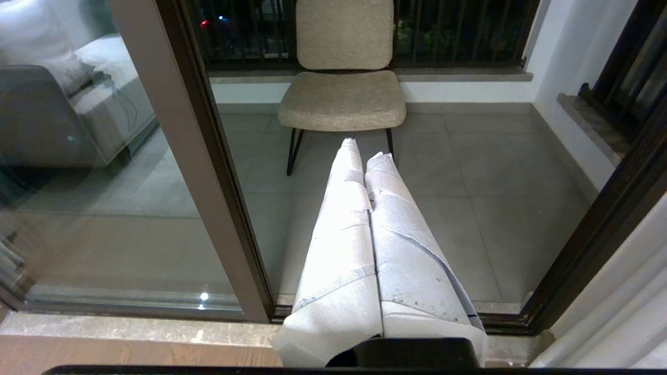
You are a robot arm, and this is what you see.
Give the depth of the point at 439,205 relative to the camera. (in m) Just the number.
1.601

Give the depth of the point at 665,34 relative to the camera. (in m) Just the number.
1.335

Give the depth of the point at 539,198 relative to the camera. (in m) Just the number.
1.586

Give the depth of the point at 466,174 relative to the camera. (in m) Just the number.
1.729

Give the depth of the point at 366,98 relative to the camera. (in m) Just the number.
1.620

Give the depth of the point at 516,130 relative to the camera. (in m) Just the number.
1.938

